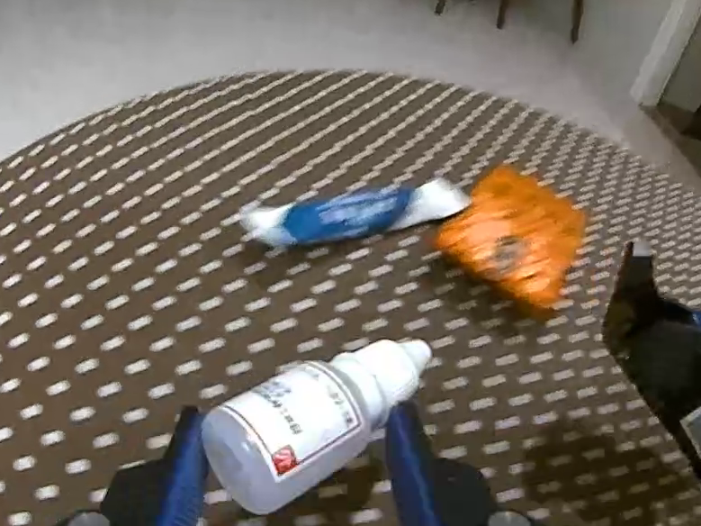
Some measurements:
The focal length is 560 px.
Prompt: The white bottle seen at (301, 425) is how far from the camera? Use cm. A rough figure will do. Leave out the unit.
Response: 12

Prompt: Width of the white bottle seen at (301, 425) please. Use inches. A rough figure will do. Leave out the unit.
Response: 1

